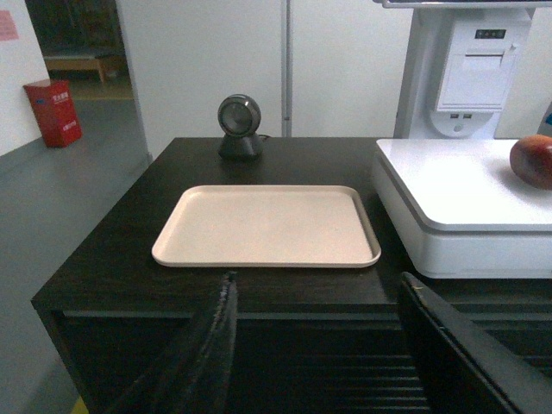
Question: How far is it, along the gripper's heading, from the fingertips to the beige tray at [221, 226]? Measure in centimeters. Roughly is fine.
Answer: 37 cm

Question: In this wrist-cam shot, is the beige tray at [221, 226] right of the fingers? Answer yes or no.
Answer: no

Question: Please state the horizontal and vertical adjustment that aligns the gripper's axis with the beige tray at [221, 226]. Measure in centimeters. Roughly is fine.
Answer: left by 10 cm and down by 21 cm

